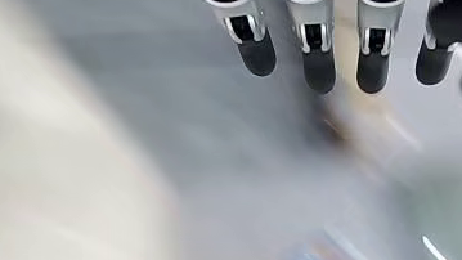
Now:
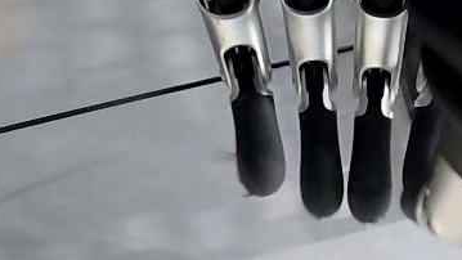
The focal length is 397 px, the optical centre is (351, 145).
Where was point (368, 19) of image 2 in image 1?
on the gripper
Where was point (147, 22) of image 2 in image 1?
out of view
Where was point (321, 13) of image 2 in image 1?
on the gripper
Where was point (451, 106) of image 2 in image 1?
on the gripper
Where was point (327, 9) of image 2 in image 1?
on the gripper
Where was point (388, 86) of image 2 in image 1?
on the gripper
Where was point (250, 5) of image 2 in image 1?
on the gripper
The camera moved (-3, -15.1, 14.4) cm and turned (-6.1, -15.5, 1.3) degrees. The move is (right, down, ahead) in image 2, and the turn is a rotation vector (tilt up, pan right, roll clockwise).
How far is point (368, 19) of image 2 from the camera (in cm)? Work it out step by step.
In image 1: it moves with the camera, so can't triangulate
Estimated depth ≈ 11.6 cm
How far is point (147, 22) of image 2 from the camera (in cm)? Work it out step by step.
In image 1: out of view, so can't triangulate
Estimated depth ≈ 39.7 cm
